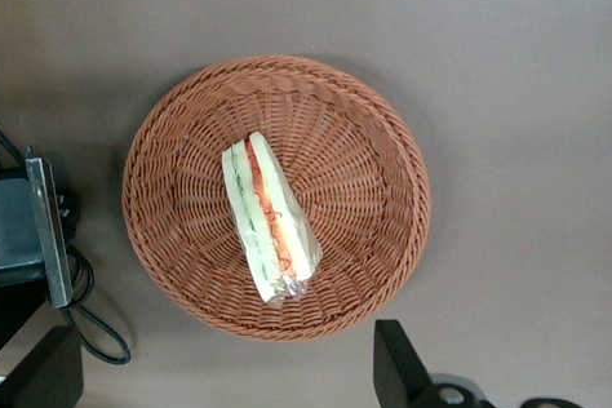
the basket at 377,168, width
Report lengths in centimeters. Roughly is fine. 29 cm
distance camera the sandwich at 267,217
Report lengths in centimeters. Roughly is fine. 44 cm
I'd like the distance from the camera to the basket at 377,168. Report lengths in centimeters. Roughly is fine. 50 cm
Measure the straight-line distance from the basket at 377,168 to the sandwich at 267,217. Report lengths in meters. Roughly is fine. 0.13 m
